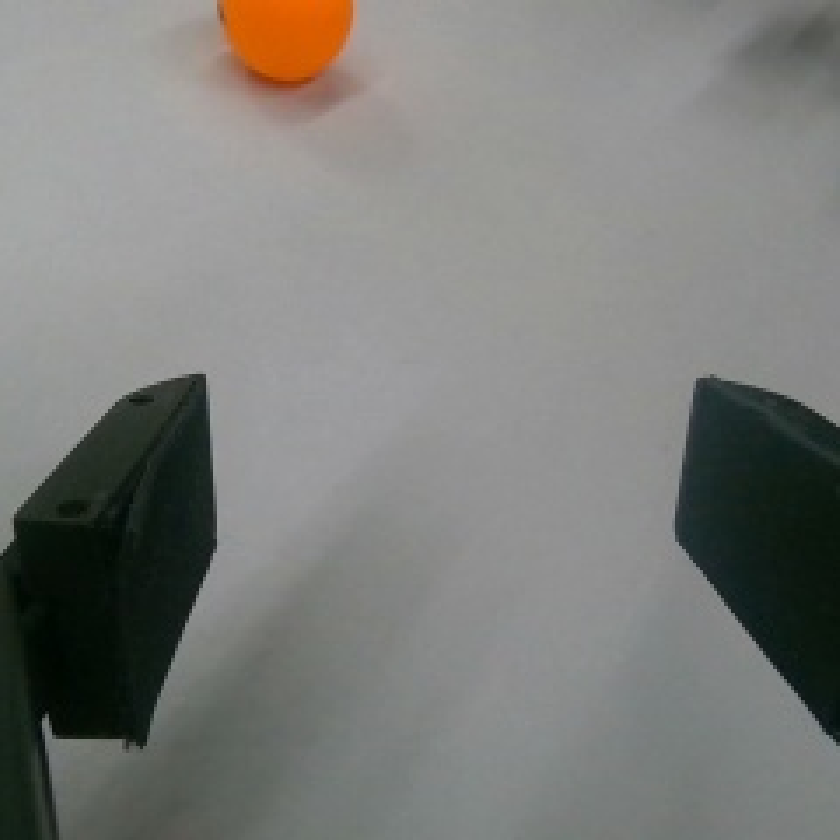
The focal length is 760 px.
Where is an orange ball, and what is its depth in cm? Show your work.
Location: (285, 33)
Opposite edges: (232, 42), (344, 42)
Span in pixels = 344 - 232 = 112 px
True span: about 3.3 cm
Distance = focal length * true span / span in pixels = 760 * 3.3 / 112 = 22.4 cm
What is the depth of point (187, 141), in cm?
21.4
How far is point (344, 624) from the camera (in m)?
0.14
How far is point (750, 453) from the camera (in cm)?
8.9
